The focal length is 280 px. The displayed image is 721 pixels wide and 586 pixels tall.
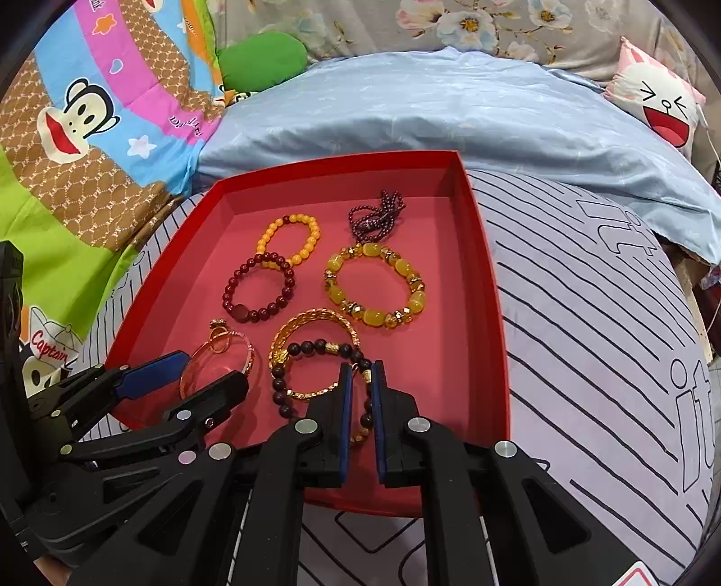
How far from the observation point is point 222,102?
0.539m

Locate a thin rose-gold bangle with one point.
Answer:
[216, 361]

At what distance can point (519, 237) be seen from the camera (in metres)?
0.194

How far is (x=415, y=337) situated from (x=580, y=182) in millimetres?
362

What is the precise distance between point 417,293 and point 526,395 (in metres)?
0.091

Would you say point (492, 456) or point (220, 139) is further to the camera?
point (220, 139)

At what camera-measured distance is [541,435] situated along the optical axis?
114 mm

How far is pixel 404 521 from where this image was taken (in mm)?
106

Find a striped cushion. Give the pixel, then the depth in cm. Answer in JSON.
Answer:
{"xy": [586, 338], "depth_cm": 13.7}

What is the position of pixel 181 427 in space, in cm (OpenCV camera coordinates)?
(-6.8, 4.7, 8.2)

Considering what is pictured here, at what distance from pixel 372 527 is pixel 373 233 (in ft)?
0.671

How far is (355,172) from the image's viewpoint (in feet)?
0.753

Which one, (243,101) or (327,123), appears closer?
(327,123)

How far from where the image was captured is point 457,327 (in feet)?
0.529

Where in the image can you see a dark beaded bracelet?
[289, 361]

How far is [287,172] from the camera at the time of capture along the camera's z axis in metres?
0.236

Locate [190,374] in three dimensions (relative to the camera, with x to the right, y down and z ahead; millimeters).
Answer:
(-127, 53, 174)

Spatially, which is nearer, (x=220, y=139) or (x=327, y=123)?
(x=327, y=123)

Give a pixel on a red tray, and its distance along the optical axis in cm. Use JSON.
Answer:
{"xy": [489, 289], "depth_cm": 12.3}

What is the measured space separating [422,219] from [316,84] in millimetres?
628

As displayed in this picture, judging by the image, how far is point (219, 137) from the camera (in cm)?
41.3
